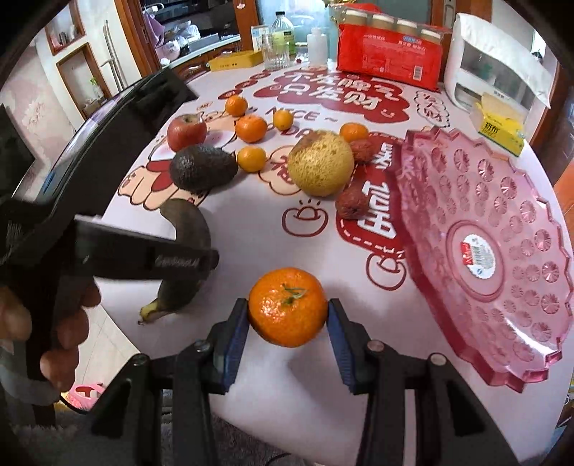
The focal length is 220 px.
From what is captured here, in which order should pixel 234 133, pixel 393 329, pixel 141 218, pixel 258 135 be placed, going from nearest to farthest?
pixel 393 329, pixel 141 218, pixel 258 135, pixel 234 133

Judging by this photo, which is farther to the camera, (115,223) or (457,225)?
(115,223)

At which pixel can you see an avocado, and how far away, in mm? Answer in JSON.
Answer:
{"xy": [203, 167], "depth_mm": 214}

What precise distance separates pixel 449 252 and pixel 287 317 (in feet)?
0.599

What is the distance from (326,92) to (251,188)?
0.300 metres

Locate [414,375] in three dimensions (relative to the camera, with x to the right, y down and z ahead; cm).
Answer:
(4.8, 4.8, 6.2)

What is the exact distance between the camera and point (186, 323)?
0.174 meters

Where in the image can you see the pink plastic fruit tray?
(502, 251)

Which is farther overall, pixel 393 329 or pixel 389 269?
pixel 389 269

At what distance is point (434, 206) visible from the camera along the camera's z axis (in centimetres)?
18.8

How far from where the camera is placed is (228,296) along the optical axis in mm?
183

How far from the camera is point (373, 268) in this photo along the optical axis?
18.3 cm

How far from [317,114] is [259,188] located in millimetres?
189

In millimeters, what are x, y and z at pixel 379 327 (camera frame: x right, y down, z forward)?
(74, 65, 158)

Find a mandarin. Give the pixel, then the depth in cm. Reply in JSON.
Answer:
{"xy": [287, 312], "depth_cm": 10.1}

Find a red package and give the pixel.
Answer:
[389,59]

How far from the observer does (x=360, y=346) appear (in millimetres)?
77

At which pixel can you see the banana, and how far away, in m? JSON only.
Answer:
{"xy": [187, 229], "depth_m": 0.188}

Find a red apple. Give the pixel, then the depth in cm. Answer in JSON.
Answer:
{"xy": [187, 131], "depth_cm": 25.5}

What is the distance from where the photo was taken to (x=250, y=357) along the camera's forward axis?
15.7 cm

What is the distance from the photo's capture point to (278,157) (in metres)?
0.263

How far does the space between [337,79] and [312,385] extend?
1.918ft

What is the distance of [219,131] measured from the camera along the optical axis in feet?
1.036
